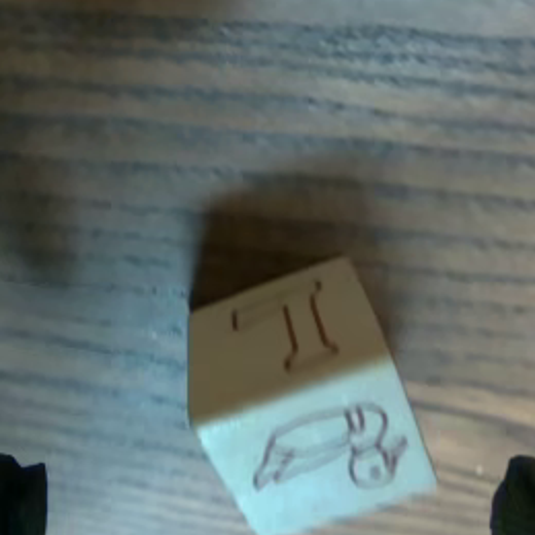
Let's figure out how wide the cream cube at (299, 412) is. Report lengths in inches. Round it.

1in

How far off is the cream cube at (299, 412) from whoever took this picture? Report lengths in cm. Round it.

10cm

